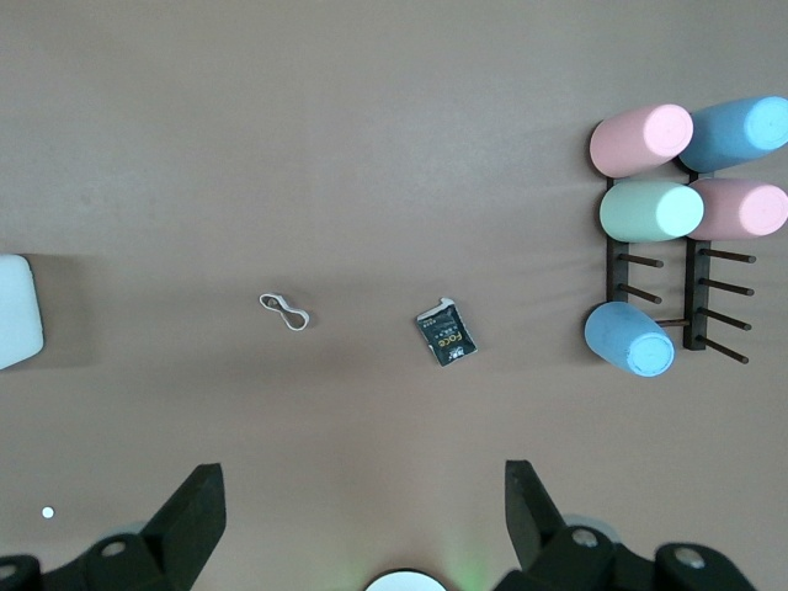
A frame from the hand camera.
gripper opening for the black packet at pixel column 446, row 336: 0.055m.
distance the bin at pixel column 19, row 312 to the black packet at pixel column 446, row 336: 0.554m.
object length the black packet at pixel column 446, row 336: 0.078m.
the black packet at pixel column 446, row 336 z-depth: 0.647m.
